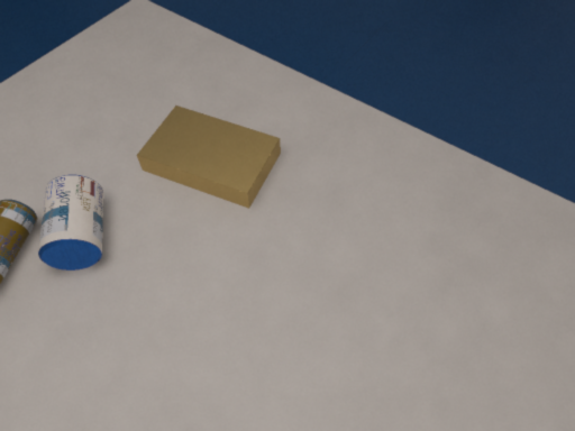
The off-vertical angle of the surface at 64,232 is 82 deg.
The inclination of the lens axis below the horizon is 56 deg.
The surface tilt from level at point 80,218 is 35 deg.
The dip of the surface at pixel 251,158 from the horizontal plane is 0 deg.
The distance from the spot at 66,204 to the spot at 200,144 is 0.207 metres.
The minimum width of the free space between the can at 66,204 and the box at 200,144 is 0.071 metres.
